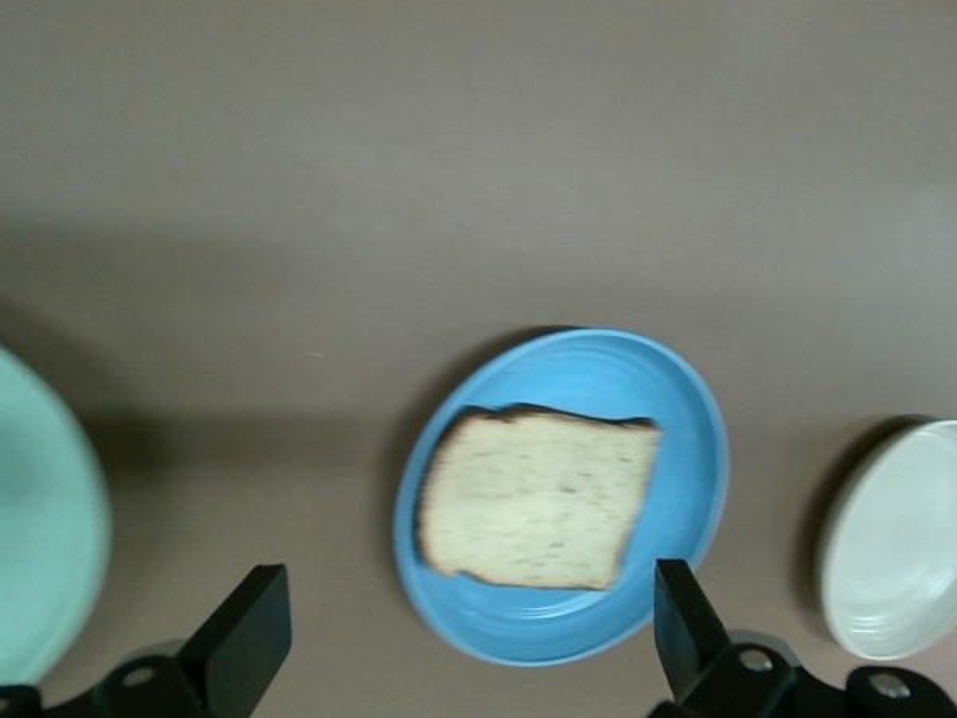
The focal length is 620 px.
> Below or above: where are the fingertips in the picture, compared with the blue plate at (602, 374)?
Below.
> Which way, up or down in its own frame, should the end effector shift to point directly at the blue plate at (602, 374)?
Up.
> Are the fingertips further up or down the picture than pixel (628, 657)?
Up.
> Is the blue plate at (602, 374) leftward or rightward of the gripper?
Right.
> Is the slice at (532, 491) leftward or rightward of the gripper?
Right.
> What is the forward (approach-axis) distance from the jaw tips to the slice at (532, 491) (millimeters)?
169 millimeters.
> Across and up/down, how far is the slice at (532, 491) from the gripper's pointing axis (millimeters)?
Right 20 millimeters; down 33 millimeters.
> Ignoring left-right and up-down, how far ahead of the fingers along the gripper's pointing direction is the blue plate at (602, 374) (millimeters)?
190 millimeters.
